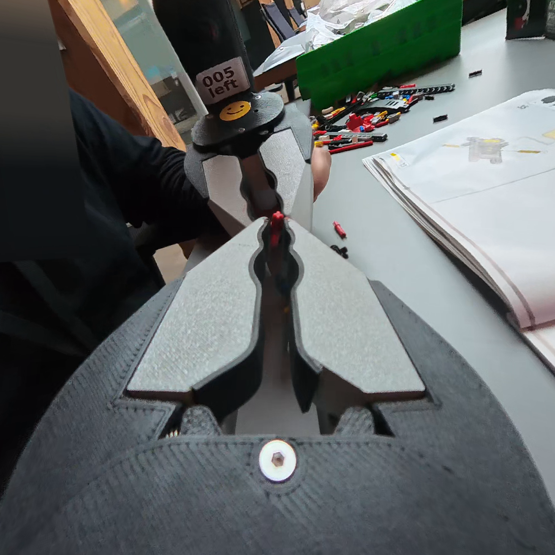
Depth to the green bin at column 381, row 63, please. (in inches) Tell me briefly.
Approximately 20.5 inches.

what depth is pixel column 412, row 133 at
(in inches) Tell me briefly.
Roughly 14.3 inches from the viewpoint.

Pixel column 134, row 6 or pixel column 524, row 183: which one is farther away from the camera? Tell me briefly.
Pixel column 134, row 6 is more distant.

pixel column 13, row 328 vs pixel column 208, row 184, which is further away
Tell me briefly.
Farther: pixel column 13, row 328

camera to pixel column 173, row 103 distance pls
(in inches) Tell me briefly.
It's about 168.0 inches away.

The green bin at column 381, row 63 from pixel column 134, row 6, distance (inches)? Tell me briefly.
Roughly 185.0 inches in a straight line.

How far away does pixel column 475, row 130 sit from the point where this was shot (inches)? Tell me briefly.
I'd say 12.1 inches.

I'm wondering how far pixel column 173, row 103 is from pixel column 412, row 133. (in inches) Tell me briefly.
approx 192.2 inches

